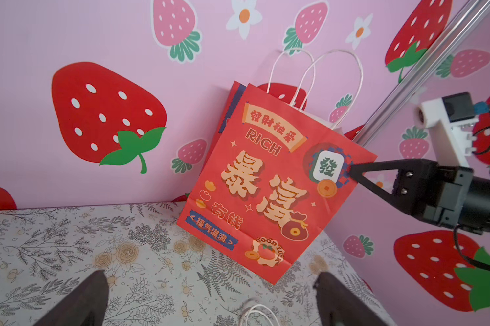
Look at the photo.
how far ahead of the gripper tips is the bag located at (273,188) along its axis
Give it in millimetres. 234 millimetres
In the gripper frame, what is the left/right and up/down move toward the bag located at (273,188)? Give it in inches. 3.5 inches right, then 4.8 inches down
